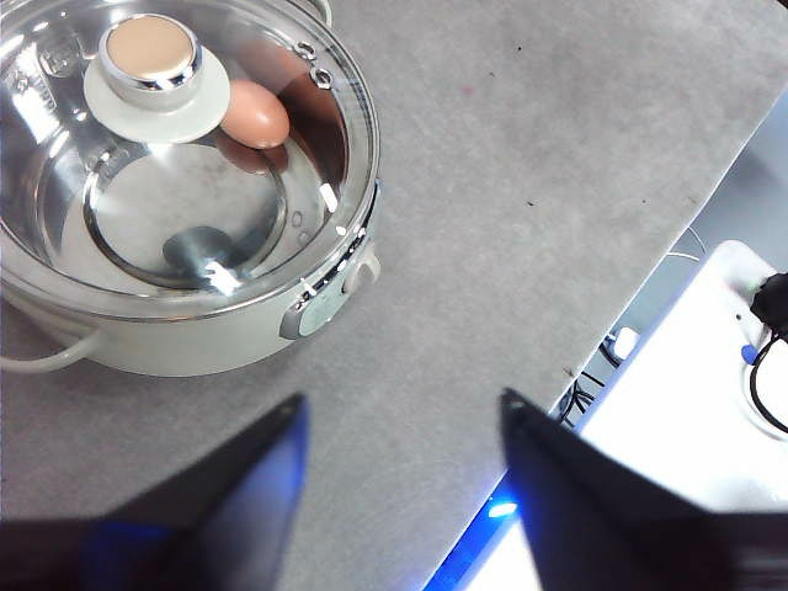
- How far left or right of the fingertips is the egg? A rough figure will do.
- Looks like 11 cm to the left.
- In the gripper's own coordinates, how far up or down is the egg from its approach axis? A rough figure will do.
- Roughly 5 cm up.
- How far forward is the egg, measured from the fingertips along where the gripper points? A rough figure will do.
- 31 cm ahead.
